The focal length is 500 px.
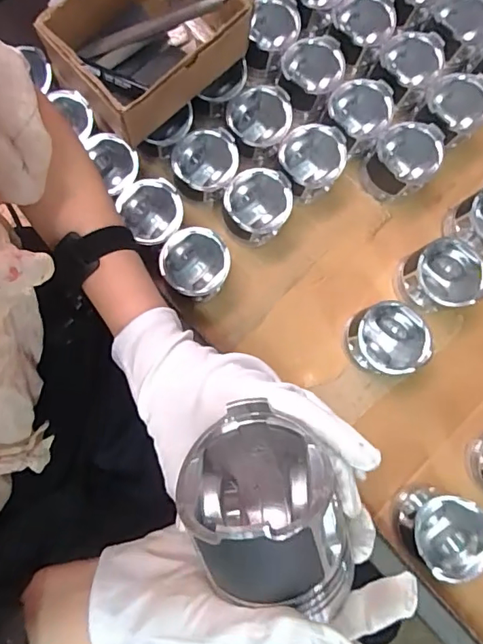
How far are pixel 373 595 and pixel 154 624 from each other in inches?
4.53

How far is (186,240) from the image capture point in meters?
0.59

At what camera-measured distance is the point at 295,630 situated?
249 millimetres

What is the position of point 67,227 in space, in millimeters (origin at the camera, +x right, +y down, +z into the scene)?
(-131, -71, 357)

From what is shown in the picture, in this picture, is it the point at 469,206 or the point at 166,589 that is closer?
the point at 166,589

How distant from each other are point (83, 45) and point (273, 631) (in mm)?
603

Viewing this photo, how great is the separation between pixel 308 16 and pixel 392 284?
0.39 meters

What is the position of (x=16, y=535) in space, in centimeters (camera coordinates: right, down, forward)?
(-20.0, 18.6, 44.8)

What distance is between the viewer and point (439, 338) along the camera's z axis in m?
0.69

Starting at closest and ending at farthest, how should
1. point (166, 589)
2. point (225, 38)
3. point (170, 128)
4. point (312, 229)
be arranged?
1. point (166, 589)
2. point (225, 38)
3. point (170, 128)
4. point (312, 229)

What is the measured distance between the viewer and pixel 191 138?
1.997ft

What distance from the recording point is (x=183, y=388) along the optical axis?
0.32m

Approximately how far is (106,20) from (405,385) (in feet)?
1.93

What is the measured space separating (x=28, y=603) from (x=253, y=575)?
147 mm

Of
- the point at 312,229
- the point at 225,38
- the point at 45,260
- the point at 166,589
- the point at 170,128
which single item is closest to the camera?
the point at 45,260

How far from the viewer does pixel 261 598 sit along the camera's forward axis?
26.6 centimetres

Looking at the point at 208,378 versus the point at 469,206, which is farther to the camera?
the point at 469,206

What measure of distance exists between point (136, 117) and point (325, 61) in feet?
0.94

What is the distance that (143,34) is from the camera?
54.7cm

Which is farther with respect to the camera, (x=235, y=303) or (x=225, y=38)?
(x=235, y=303)

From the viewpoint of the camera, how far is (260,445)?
31.1cm

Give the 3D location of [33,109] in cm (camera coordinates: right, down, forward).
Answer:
(-13.2, -13.5, 29.2)

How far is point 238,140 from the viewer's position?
60.7cm
